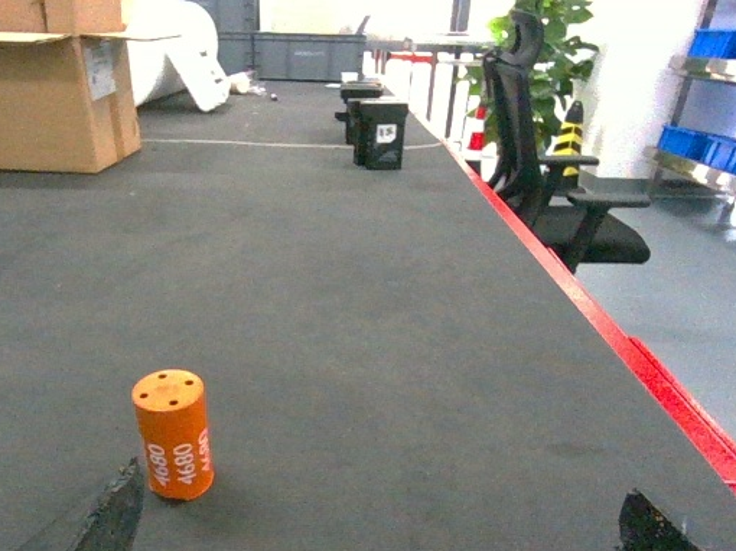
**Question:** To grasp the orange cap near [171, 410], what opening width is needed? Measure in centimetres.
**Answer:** 3.9 centimetres.

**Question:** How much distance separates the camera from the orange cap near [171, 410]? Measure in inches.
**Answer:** 13.7 inches.

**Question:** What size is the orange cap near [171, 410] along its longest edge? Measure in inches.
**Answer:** 3.4 inches.

